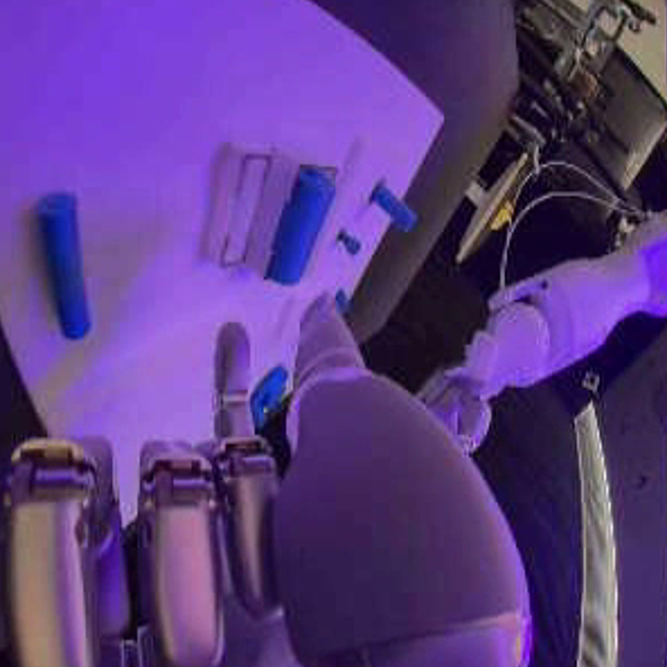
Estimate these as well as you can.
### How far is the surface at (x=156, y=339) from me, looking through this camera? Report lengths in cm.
~16.4 centimeters

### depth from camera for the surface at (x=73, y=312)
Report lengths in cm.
~9.1 centimeters

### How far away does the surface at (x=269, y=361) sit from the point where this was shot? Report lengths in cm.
~34.0 centimeters

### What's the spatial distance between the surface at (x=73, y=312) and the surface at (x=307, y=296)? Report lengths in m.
~0.231 meters

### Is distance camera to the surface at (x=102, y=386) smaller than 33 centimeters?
Yes

